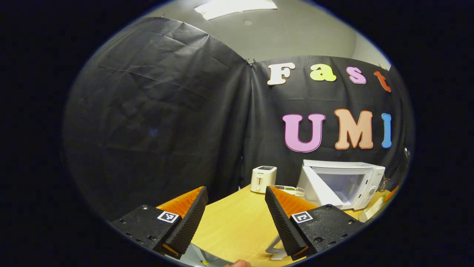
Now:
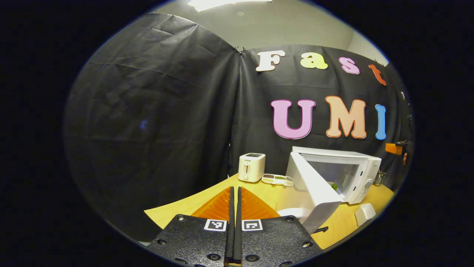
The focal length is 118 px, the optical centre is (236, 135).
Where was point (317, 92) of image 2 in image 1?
[326, 106]
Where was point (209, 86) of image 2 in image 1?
[224, 101]
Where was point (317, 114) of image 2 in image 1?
[327, 127]
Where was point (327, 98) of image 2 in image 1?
[336, 112]
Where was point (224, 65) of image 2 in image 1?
[236, 78]
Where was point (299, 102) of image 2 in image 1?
[309, 116]
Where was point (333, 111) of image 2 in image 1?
[342, 124]
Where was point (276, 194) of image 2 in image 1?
hidden
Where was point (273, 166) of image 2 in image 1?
[283, 178]
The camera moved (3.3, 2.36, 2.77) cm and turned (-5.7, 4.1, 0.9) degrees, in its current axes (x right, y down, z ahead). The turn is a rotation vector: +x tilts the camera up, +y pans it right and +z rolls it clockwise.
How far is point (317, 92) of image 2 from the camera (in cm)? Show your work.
Same point in image 1: (326, 106)
Lens distortion: too large to triangulate
Depth by eye ≈ 61.0 cm
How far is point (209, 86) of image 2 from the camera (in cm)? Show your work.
Same point in image 1: (224, 101)
Lens distortion: too large to triangulate
Depth by eye ≈ 70.6 cm
